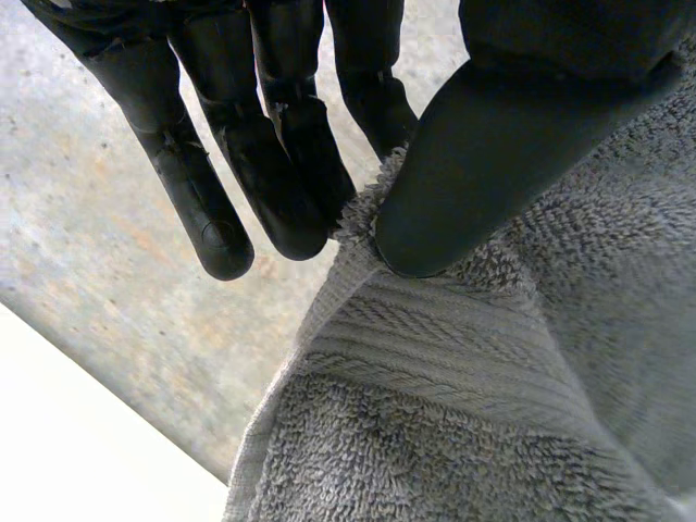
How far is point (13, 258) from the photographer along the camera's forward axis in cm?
68.2

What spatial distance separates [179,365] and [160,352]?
1.52 inches

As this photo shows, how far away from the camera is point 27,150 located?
0.69 metres

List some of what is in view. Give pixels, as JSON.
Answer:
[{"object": "flat woven band", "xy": [435, 348]}]

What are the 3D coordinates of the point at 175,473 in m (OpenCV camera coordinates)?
(-0.281, 0.339, 0.687)

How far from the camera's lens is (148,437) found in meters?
0.70

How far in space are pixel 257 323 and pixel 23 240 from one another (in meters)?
0.40

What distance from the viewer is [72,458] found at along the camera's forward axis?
638 millimetres

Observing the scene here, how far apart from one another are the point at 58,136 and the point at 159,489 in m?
0.59

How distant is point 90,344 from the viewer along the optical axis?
69.3cm

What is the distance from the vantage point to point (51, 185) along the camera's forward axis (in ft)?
2.26

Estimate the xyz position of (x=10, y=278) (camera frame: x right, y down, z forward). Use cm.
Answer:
(-54.6, 2.3, 68.1)

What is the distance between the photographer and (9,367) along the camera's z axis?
654 mm

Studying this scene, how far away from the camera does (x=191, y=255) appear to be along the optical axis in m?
0.71

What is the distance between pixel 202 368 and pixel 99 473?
8.26 inches
